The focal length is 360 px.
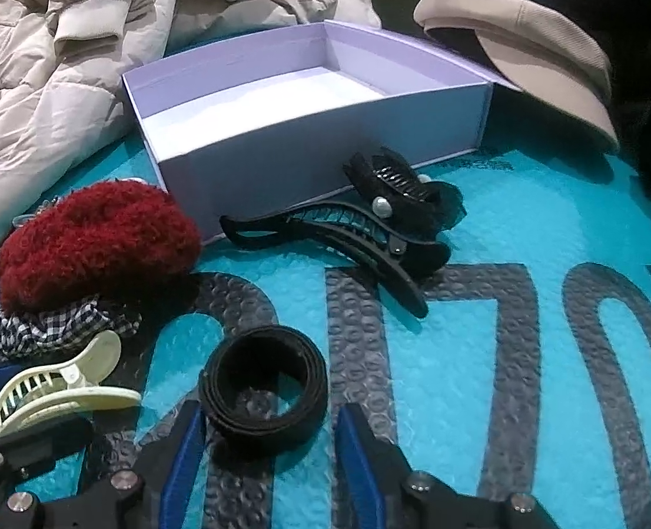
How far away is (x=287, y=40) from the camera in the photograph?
342 mm

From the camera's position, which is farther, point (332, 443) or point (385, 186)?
point (385, 186)

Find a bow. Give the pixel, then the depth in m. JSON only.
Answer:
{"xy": [429, 202], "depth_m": 0.179}

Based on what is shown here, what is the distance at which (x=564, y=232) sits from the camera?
200 mm

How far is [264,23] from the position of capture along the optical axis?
1.260 feet

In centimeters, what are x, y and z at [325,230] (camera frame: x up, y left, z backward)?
(1.7, 0.0, -17.6)

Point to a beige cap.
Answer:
[538, 38]

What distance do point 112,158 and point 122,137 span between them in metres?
0.044

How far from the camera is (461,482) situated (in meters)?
0.108

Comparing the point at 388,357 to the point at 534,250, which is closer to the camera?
the point at 388,357

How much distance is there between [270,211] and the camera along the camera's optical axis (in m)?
0.203

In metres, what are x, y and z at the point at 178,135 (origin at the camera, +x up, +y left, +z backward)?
(0.116, 0.122, -0.281)

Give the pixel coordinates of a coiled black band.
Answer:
[264,394]

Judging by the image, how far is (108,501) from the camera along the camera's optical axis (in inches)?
2.11

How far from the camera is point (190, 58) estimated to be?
304 millimetres

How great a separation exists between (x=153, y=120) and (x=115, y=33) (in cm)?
10.4

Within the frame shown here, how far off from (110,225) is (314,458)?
122 mm

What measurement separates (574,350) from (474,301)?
0.059 m

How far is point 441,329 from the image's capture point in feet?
0.507
